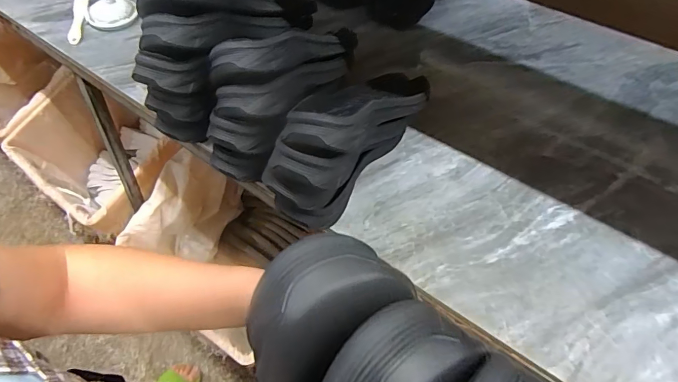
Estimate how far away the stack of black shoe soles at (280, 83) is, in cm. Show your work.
Opposite edges: (255, 39), (255, 182)
Actual size ~ 20.2 cm
Size in pixels = 182 - 39 = 143 px
Focal length ~ 410 px
Depth = focal length * actual size / size in pixels = 410 * 20.2 / 143 = 57.9 cm
